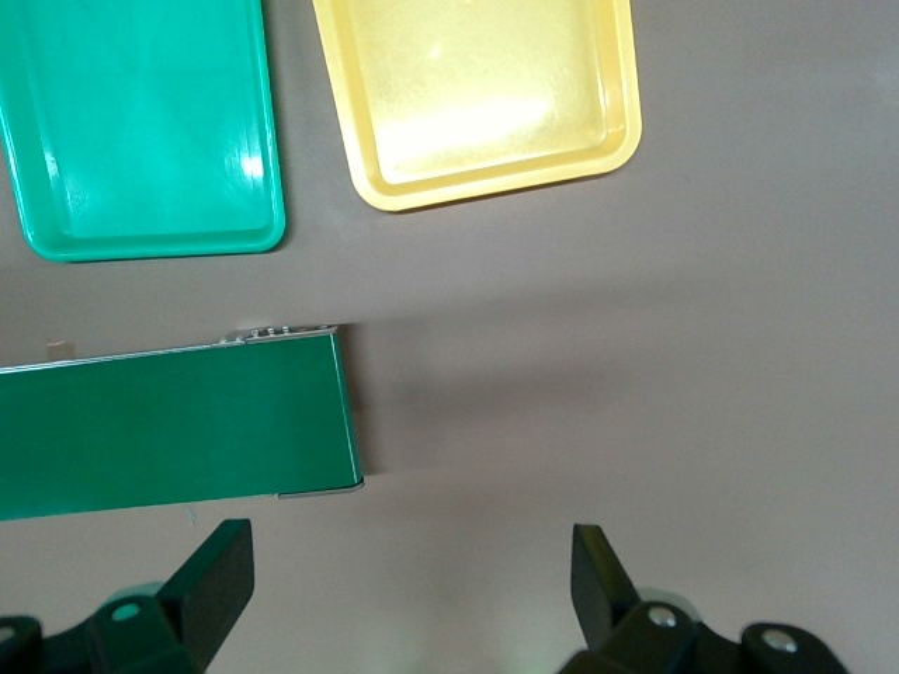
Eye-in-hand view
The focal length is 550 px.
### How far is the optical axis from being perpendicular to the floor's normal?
77 deg

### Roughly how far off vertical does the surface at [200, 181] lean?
89 deg

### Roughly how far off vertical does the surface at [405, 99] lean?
89 deg

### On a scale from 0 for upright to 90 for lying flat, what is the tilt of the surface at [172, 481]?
88 deg

